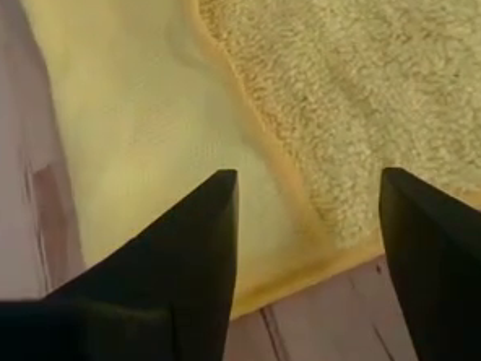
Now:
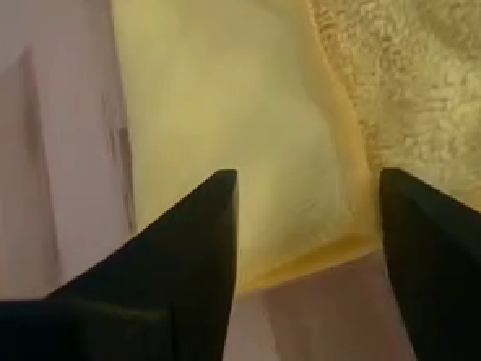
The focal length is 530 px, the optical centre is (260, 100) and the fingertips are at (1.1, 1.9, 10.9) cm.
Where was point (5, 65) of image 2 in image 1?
out of view
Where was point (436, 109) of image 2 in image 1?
[353, 162]
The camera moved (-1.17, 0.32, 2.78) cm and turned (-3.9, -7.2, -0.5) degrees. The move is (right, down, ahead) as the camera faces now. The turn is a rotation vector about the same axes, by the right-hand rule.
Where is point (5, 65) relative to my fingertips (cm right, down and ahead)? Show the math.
Same point in image 1: out of view, so can't triangulate
Estimated depth ~ 23.3 cm
Right of the camera = (x - centre x) * depth / focal length = (5 - 260) * 23.3 / 530 = -11.2 cm
Down from the camera = (y - centre y) * depth / focal length = (65 - 100) * 23.3 / 530 = -1.5 cm
From the fingertips = (right, down, depth) - fingertips = (-11.2, -1.5, 23.3) - (1.1, 1.9, 10.9) = (-12.3, -3.4, 12.4) cm
Between the fingers? no
